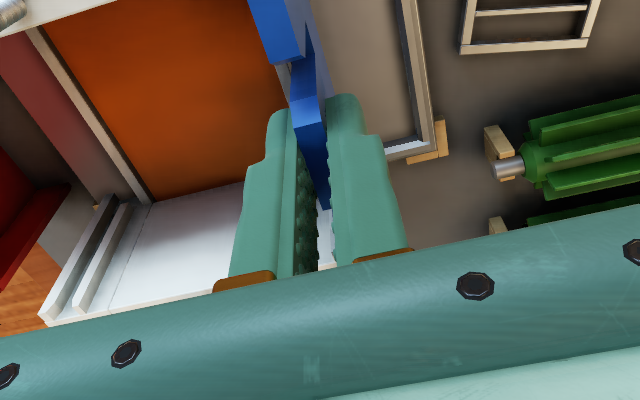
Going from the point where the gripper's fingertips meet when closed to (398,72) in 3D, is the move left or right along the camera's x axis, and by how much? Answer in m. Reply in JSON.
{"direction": "right", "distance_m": 0.039}

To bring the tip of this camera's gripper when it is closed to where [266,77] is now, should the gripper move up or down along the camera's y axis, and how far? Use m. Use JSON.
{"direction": "up", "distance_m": 0.033}

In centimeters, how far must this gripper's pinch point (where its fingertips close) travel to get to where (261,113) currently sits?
8.0

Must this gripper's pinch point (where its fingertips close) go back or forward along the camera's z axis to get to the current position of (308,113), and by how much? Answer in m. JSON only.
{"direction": "back", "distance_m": 0.026}

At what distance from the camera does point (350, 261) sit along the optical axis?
0.087 m

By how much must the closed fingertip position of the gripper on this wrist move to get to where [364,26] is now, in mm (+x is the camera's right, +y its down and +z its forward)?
(21, -55, 57)

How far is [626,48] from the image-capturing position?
0.227 metres

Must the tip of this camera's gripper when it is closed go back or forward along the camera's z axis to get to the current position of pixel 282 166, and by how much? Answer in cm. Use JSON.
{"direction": "back", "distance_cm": 3.3}

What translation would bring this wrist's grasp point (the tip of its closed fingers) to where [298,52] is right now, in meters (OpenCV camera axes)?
(-0.005, -0.012, -0.040)

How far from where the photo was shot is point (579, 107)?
0.810 ft

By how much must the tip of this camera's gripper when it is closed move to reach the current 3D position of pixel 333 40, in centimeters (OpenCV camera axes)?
(0.6, -5.0, 6.0)

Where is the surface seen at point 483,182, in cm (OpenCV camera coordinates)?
(10.0, -1.1, 27.8)

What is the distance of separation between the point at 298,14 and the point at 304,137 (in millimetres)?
35

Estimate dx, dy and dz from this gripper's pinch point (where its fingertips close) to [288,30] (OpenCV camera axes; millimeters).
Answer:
(-7, -16, -43)

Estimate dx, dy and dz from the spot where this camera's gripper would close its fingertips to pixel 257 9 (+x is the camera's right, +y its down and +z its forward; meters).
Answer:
(-0.014, -0.020, -0.046)

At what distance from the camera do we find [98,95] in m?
0.216

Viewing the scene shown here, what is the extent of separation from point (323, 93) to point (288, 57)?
38 millimetres

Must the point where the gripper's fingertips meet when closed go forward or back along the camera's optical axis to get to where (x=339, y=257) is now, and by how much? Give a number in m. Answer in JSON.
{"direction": "back", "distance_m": 0.063}

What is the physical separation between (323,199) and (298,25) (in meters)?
0.051

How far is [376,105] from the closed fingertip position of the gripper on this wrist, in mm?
90
